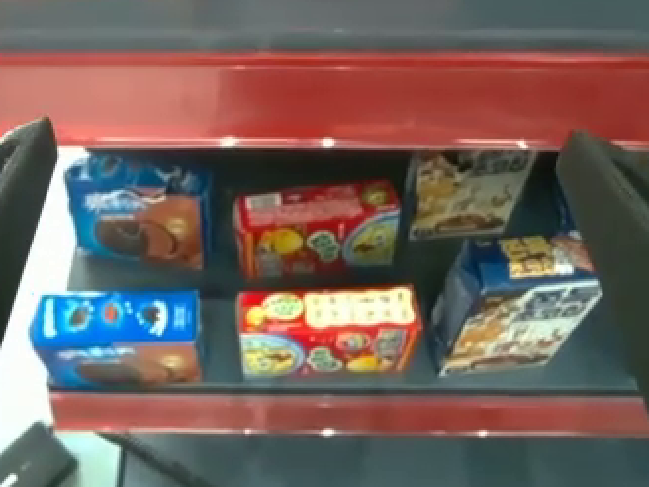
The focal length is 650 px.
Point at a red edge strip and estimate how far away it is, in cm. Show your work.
Pixel: (388, 99)
Edge pixels: (329, 55), (329, 144)
Span in the image = 144 - 55 = 89 px
Real span ~ 3.9 cm
Distance from the camera = focal length * real span / span in the image = 650 * 3.9 / 89 = 28.5 cm
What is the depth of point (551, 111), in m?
0.275
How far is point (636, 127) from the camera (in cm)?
27.9
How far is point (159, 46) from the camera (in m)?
0.274
